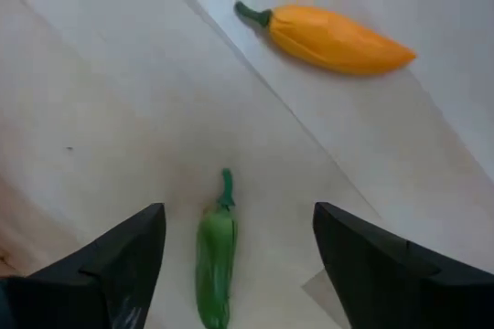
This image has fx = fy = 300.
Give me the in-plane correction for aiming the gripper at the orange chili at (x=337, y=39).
To aim the arm at the orange chili at (x=337, y=39), jog it 3.1 cm right and 6.1 cm up.
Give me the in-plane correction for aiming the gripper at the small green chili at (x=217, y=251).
To aim the arm at the small green chili at (x=217, y=251), jog it 0.9 cm left and 1.3 cm down.
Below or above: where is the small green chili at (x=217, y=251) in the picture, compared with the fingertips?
The small green chili at (x=217, y=251) appears below the fingertips in the picture.
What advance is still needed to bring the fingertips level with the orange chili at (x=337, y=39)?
To be level with the orange chili at (x=337, y=39), the gripper must still advance 1.1 cm.
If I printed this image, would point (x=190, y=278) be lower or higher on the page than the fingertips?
Point (x=190, y=278) is lower in the image.
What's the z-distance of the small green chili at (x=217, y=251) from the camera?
The depth of the small green chili at (x=217, y=251) is 11.2 cm.
